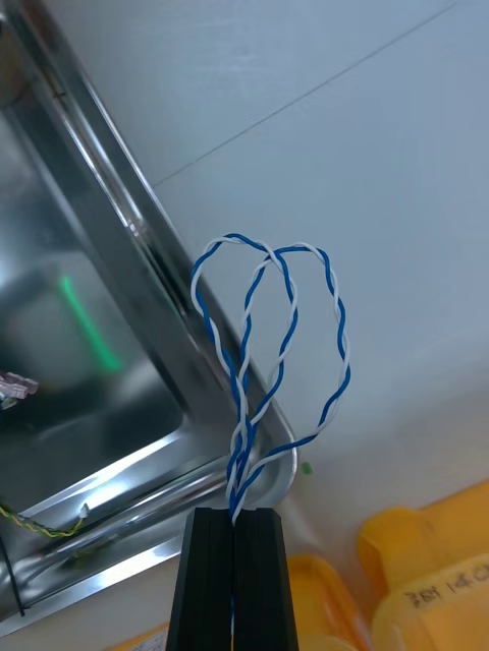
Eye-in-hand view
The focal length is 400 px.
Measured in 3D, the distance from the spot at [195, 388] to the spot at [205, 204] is 4.3in.
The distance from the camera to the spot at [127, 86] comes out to 8.9in.
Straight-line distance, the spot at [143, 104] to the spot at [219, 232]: 3.3in.
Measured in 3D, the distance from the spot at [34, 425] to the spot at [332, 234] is 8.7in.
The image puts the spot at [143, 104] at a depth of 8.9in.
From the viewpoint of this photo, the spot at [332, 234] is 9.0in away.
